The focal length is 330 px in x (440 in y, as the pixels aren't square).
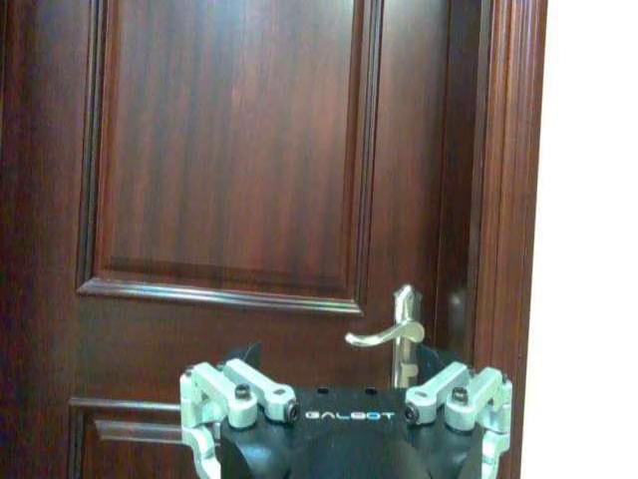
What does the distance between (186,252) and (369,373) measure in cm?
31.9

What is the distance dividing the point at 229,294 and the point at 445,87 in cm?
41.6

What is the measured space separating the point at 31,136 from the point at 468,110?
64.9cm

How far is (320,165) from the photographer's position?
515mm

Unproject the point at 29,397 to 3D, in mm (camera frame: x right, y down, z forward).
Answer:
(-444, 179, 490)

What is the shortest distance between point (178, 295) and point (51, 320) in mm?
196

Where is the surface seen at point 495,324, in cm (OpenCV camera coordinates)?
(21.9, 8.1, 41.2)

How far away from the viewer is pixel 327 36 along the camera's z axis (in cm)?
51.6

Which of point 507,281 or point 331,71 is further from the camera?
point 331,71

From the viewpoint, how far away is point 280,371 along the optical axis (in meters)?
0.500

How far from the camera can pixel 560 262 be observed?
0.449 meters

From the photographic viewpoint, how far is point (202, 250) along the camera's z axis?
50.8 cm

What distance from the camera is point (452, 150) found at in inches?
19.32

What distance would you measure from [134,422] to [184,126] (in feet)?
1.152

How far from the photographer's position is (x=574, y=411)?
0.456 meters

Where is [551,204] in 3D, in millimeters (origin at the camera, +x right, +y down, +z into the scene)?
(316, -37, 449)

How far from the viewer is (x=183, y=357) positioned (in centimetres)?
49.4

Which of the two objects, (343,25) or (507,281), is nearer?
(507,281)

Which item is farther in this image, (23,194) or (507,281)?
(23,194)

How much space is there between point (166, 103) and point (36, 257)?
0.264m

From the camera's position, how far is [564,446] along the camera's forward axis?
455mm
